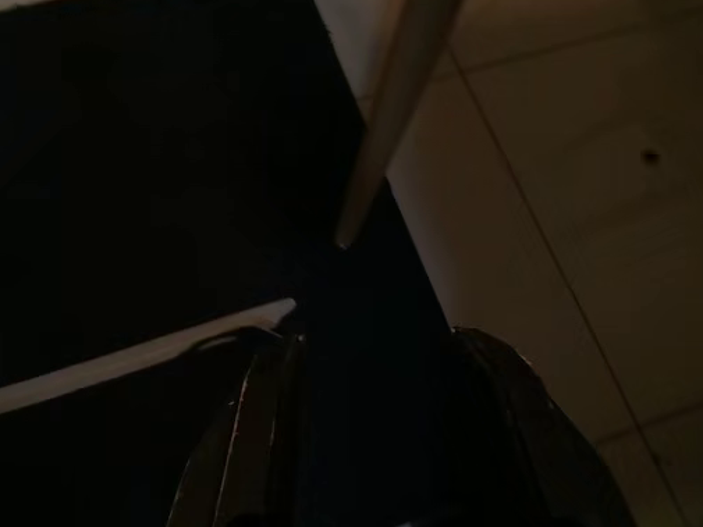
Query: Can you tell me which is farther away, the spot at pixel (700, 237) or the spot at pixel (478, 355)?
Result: spot at pixel (700, 237)
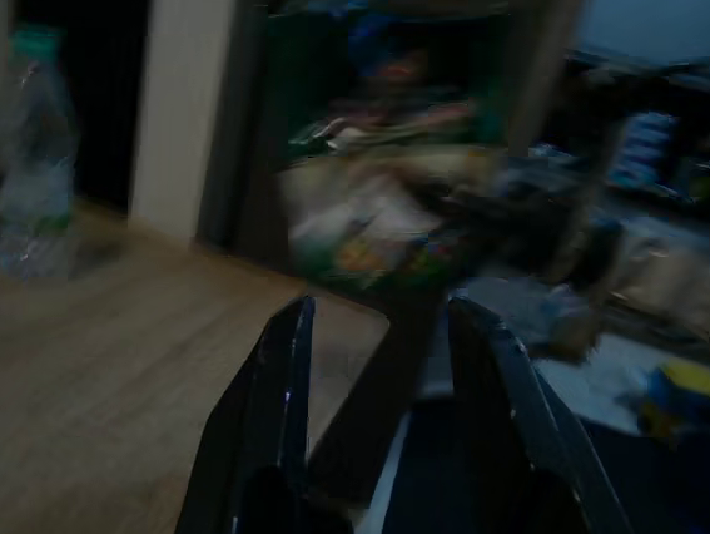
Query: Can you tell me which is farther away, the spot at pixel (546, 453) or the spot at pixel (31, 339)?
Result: spot at pixel (31, 339)
